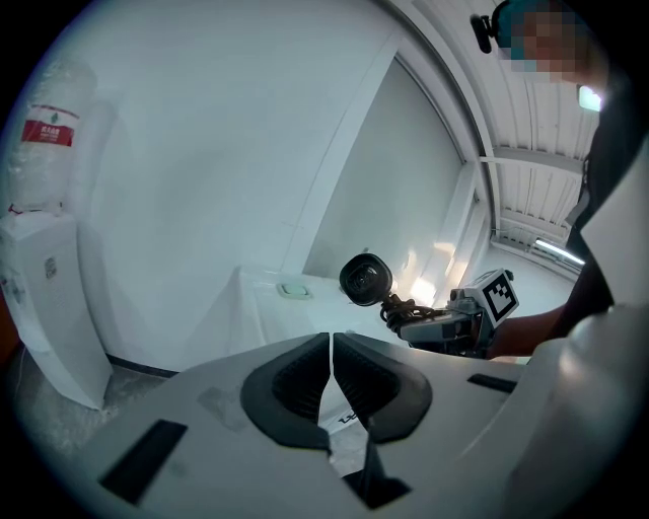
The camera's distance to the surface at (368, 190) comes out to 84.5 cm.
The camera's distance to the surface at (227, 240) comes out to 48.2 cm.
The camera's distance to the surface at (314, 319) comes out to 50.4 cm.
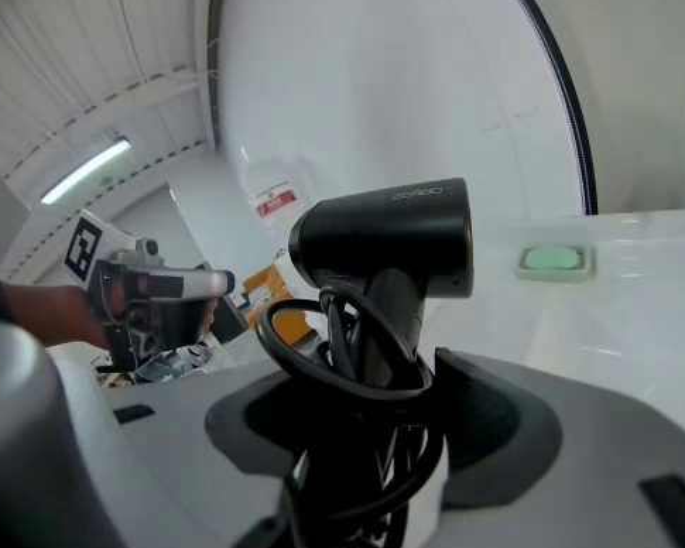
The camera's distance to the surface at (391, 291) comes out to 10.6 cm.
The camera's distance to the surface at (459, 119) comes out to 30.3 cm.
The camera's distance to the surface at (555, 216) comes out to 25.7 cm.
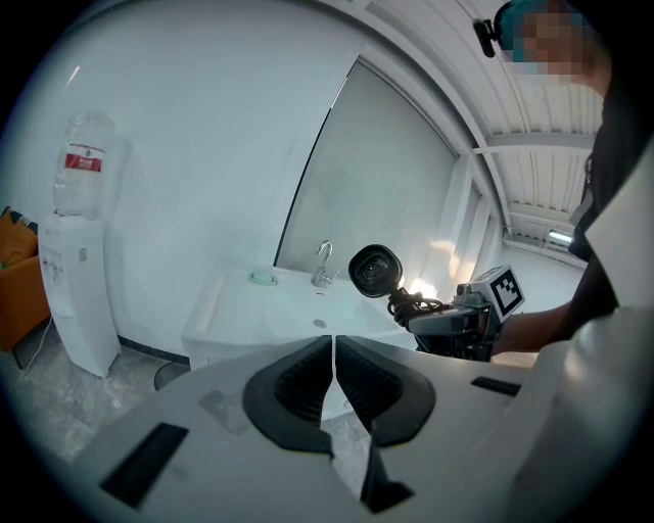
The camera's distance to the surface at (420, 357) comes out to 6.4 cm.
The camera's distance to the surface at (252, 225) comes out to 67.9 cm.
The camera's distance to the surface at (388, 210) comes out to 115.2 cm.
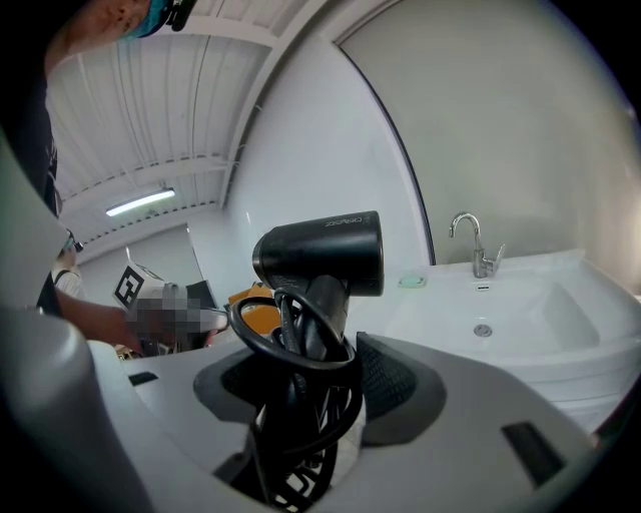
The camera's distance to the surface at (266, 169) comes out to 140.0 cm.
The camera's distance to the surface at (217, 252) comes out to 291.9 cm.
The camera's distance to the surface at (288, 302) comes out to 9.9 cm.
